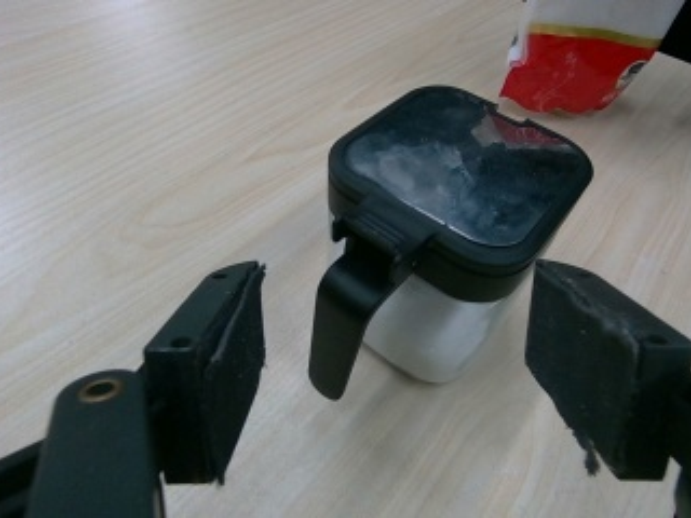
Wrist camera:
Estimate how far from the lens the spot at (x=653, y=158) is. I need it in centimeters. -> approximately 30.6 centimeters
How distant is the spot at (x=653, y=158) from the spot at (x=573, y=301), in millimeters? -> approximately 286 millimeters
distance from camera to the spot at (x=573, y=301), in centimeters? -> approximately 8.5 centimeters
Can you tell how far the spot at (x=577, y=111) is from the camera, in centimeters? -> approximately 32.2 centimeters
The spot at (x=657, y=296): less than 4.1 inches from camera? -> nope
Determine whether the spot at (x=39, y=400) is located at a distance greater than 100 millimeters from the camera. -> yep
